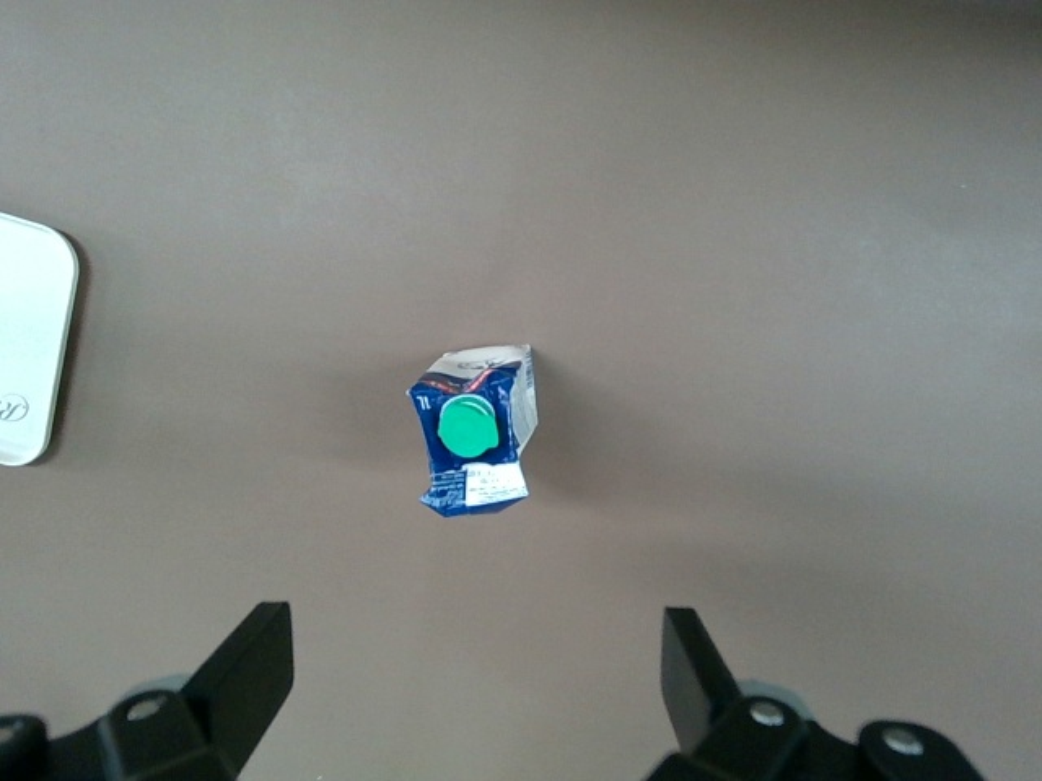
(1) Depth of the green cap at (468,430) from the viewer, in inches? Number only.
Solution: 13.5
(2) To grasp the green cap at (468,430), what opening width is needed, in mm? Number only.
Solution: 33
